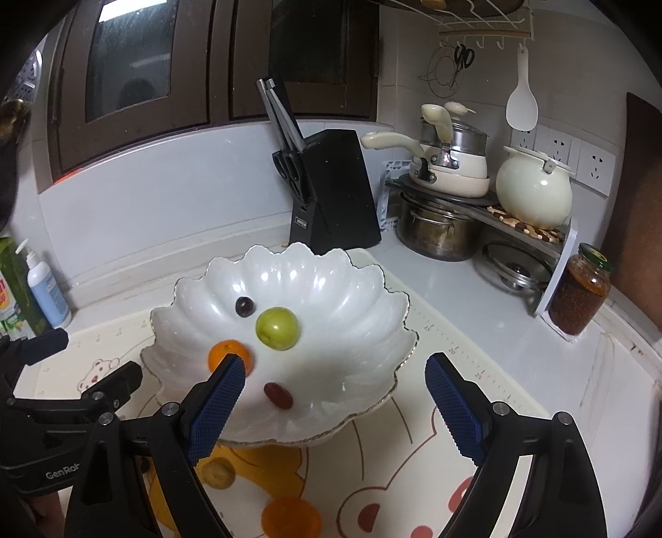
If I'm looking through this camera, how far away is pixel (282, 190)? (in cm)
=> 48 cm
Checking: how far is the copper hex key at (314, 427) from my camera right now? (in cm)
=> no copper hex key in this image
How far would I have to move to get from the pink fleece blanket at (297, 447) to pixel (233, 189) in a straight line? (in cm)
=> pink fleece blanket not visible
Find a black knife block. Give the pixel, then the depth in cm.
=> (331, 194), 40 cm
